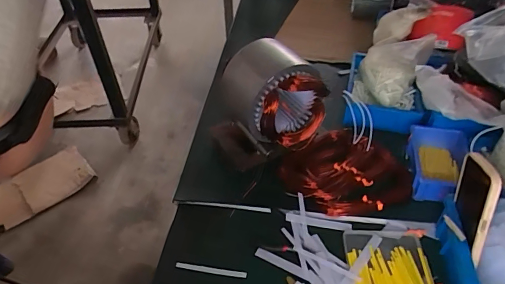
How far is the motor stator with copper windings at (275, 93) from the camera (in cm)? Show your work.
Edges: (230, 60), (319, 127)
Real span ≈ 19.8 cm
Span in the image = √((319 - 230)² + (127 - 60)²) = 111 px
Focal length ≈ 380 px
Distance = focal length · real span / span in the image = 380 · 19.8 / 111 = 67.8 cm
